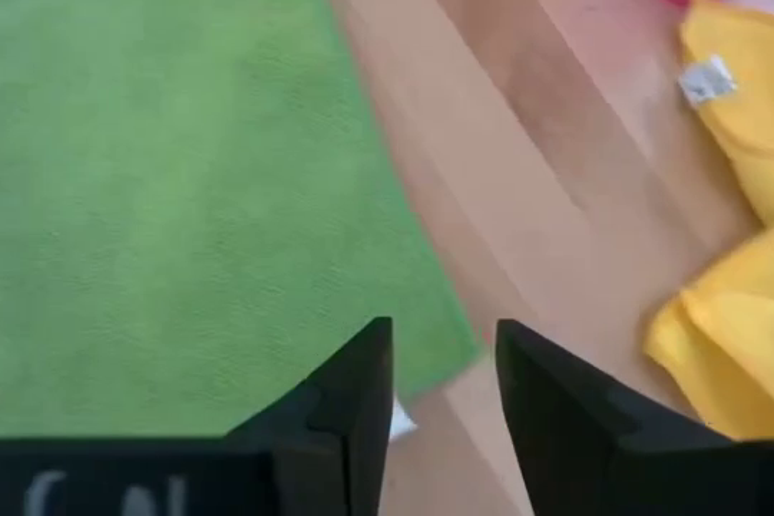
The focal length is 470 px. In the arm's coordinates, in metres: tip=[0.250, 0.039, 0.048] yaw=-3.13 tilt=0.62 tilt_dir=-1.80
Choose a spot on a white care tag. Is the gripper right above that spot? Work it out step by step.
White care tag: pixel (707, 80)
Spot straight below the gripper: (408, 351)
Offset right in the image: about 0.143 m
Offset up in the image: about 0.128 m
Image right, in the arm's axes = (cos(yaw), sin(yaw)) = (cos(-3.13), sin(-3.13)) = (-1.000, -0.012)
Image up, in the arm's axes = (-sin(yaw), cos(yaw)) = (0.012, -1.000)
Move = offset right * image right + offset up * image up = 0.143 * (-1.000, -0.012) + 0.128 * (0.012, -1.000) = (-0.141, -0.130) m
New position = tip + move = (0.250, 0.039) + (-0.141, -0.130) = (0.109, -0.091) m
Length of the move = sqrt((-0.141)^2 + (-0.130)^2) = 0.192 m
Lined up (within 0.02 m)? 0.192 >= 0.02, so no
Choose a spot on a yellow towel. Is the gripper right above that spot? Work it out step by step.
Yellow towel: pixel (758, 341)
Spot straight below the gripper: (408, 351)
Offset right in the image: about 0.135 m
Offset up in the image: about 0.004 m
Image right, in the arm's axes = (cos(yaw), sin(yaw)) = (cos(-3.13), sin(-3.13)) = (-1.000, -0.012)
Image up, in the arm's axes = (-sin(yaw), cos(yaw)) = (0.012, -1.000)
Move = offset right * image right + offset up * image up = 0.135 * (-1.000, -0.012) + 0.004 * (0.012, -1.000) = (-0.135, -0.006) m
New position = tip + move = (0.250, 0.039) + (-0.135, -0.006) = (0.115, 0.033) m
Length of the move = sqrt((-0.135)^2 + (-0.006)^2) = 0.135 m
Lined up (within 0.02 m)? 0.135 >= 0.02, so no
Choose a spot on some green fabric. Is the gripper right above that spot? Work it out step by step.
Green fabric: pixel (188, 238)
Spot straight below the gripper: (408, 351)
Offset right in the image: about -0.081 m
Offset up in the image: about 0.037 m
Image right, in the arm's axes = (cos(yaw), sin(yaw)) = (cos(-3.13), sin(-3.13)) = (-1.000, -0.012)
Image up, in the arm's axes = (-sin(yaw), cos(yaw)) = (0.012, -1.000)
Move = offset right * image right + offset up * image up = -0.081 * (-1.000, -0.012) + 0.037 * (0.012, -1.000) = (0.081, -0.036) m
New position = tip + move = (0.250, 0.039) + (0.081, -0.036) = (0.331, 0.003) m
Length of the move = sqrt(0.081^2 + (-0.036)^2) = 0.089 m
Lined up (within 0.02 m)? 0.089 >= 0.02, so no
